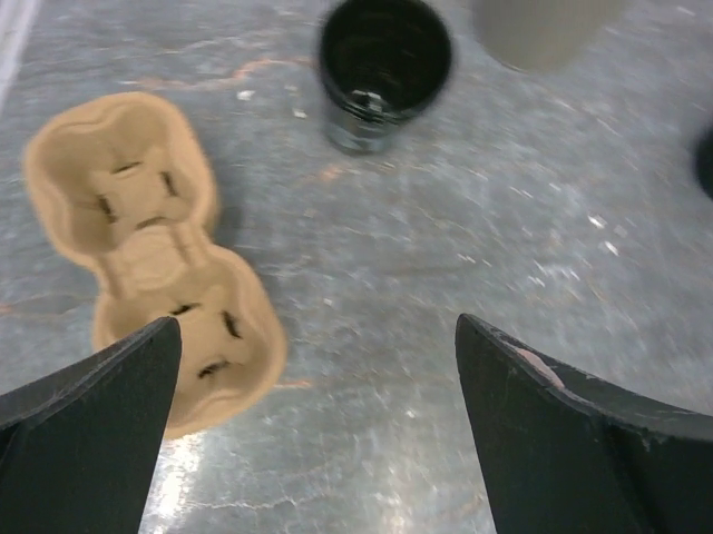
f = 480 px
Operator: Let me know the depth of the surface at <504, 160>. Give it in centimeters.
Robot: Roughly 41.8 cm.
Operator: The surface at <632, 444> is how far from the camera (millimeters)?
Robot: Roughly 67 mm.
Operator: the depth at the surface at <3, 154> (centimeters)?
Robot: Roughly 35.4 cm.
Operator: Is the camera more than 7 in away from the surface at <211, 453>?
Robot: Yep.
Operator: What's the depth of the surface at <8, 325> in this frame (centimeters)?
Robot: Roughly 33.6 cm.
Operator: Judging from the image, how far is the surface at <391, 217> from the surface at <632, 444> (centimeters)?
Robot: Roughly 33.4 cm.
